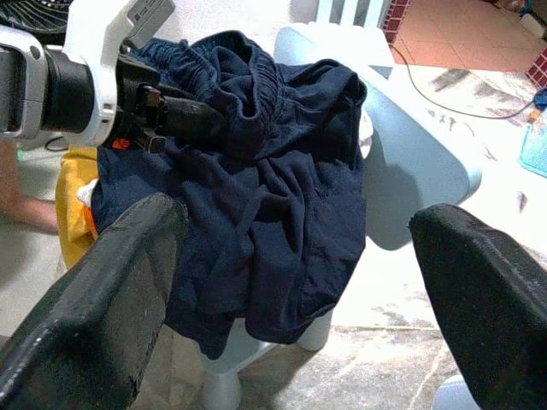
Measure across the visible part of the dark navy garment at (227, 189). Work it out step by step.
Physical size ≈ 30.0 cm
Edge pixels: (227, 334), (229, 32)
Apparent size = √((229 - 227)² + (334 - 32)²) = 302 px
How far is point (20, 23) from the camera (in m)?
0.52
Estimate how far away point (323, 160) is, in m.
0.35
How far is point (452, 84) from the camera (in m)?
1.58
